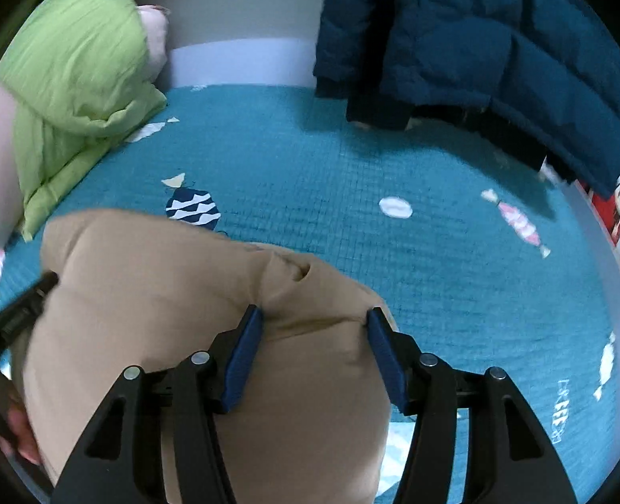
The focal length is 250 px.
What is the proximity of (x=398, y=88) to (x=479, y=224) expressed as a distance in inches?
8.86

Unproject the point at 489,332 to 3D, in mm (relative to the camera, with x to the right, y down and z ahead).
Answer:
(198, 89, 208)

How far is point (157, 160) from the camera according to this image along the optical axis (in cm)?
33.7

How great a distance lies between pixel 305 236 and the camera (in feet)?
0.868

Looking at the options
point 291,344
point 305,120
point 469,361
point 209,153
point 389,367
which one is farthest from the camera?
point 305,120

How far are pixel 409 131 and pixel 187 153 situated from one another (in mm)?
422

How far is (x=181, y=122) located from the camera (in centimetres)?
41.0

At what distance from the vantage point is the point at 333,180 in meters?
0.320

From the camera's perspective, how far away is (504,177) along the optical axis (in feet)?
1.248

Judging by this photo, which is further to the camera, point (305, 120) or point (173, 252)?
point (305, 120)

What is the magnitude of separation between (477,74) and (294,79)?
0.465 m

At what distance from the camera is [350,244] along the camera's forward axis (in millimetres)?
263

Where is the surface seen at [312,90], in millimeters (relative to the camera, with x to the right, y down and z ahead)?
(4, -395, 510)

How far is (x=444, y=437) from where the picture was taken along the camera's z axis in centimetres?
4.1

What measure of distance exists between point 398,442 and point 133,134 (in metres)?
0.673

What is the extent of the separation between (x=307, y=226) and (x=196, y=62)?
0.620m

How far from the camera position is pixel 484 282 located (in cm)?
24.4

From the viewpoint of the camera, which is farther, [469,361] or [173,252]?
[469,361]

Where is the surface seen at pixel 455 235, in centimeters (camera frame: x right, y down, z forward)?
(19.0, -2.1, 28.1)

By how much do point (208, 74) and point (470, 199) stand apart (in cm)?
70.1

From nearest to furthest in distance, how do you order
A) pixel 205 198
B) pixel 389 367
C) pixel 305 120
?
pixel 389 367, pixel 205 198, pixel 305 120

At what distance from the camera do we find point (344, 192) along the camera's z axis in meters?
0.308

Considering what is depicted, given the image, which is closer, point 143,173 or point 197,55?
point 143,173
